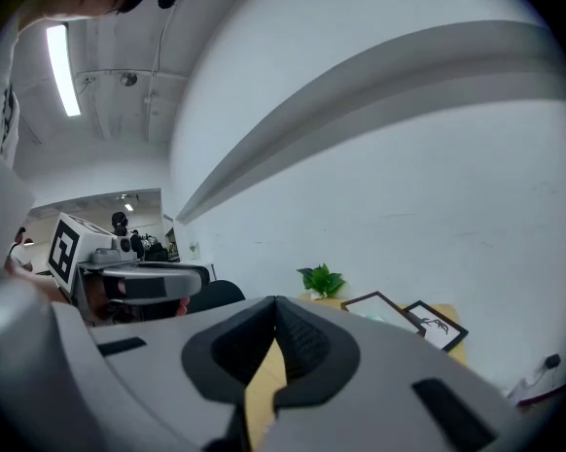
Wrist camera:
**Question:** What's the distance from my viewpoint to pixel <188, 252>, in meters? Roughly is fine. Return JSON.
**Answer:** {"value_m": 2.22}

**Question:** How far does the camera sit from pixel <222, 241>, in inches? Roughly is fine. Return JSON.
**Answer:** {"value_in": 52}

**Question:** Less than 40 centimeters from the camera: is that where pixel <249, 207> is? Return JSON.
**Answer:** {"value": false}

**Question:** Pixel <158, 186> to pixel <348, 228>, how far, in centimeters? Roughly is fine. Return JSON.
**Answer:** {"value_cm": 346}

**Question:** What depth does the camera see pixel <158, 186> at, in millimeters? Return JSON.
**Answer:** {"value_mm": 2380}

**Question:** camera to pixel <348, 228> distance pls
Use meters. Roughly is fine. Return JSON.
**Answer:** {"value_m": 0.53}

